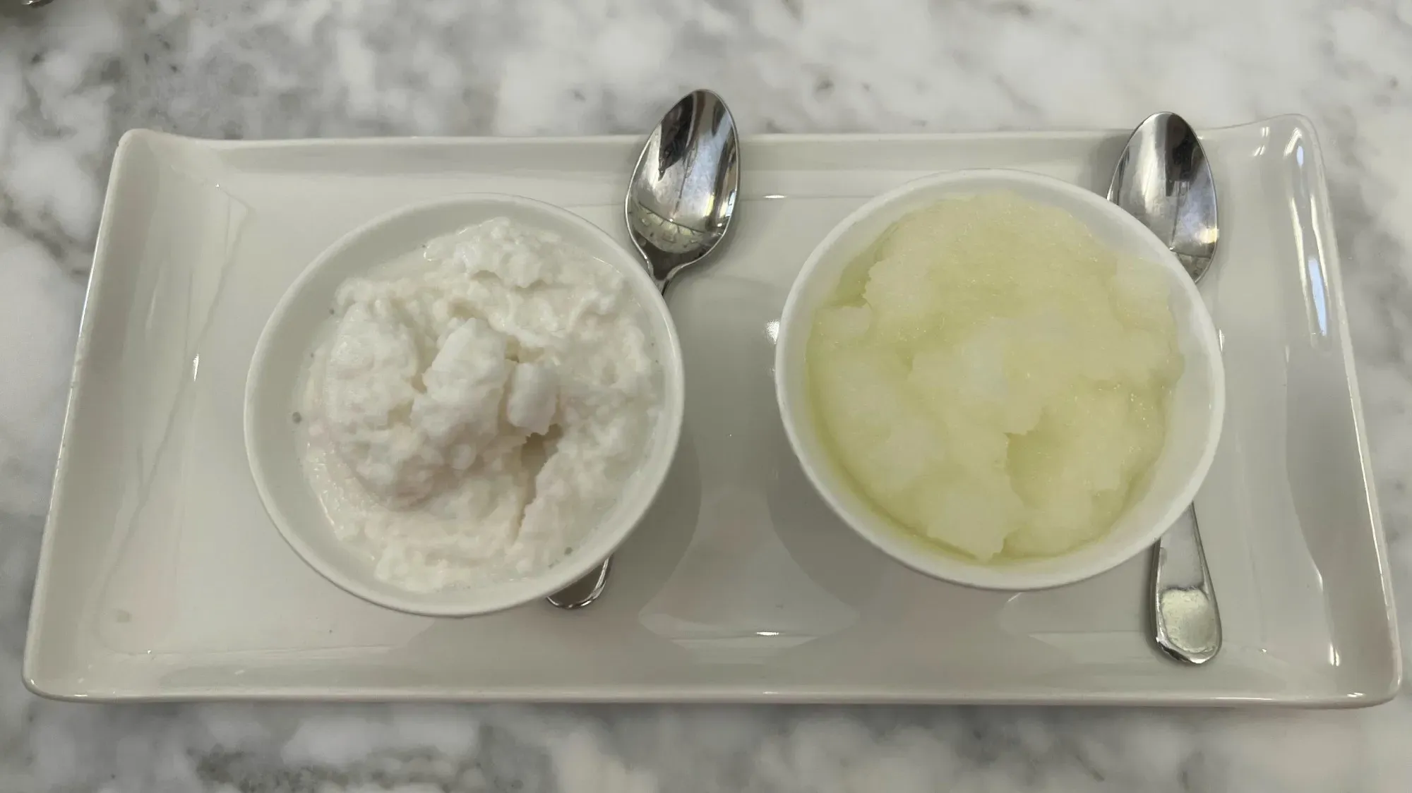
Prompt: The metal spoon at x=1193, y=235 is how far from the camera, in cm?
Response: approximately 30.8 cm

Prompt: Depth estimate for the pale yellow icy dessert, please. Measure in cm.
Response: approximately 24.5 cm

Prompt: So how far away from us is the rectangular white platter in this picture, in cm?
Response: approximately 29.4 cm

Prompt: Could you estimate how far the white ceramic bowl at x=1182, y=410 is from the camera, in cm?
Response: approximately 26.1 cm

